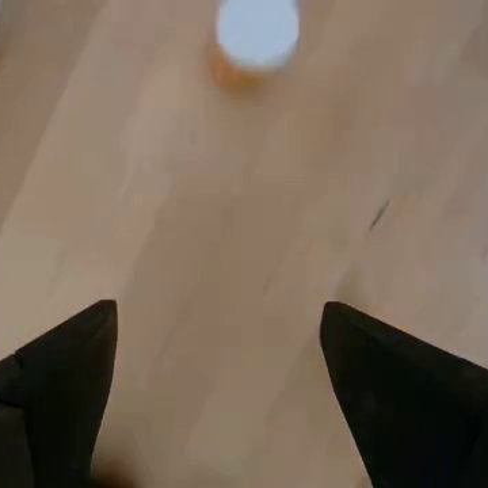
[request] Compute the up-down displacement of the white cap at (259, 22) from the gripper's pointing axis in the gripper's own frame. Measure in centimeters. Round it. Answer in a sentence.
[reply] In the tool frame, the up-or-down offset from the tool line to the white cap at (259, 22) is 9 centimeters up.
[request] What's the depth to the white cap at (259, 22)? Measure in centimeters. Round it. Answer in a sentence.
[reply] The white cap at (259, 22) is at a depth of 24 centimeters.
[request] The white cap at (259, 22): left or right of the hand? Answer in a sentence.
[reply] To center on the white cap at (259, 22), the arm must translate right.
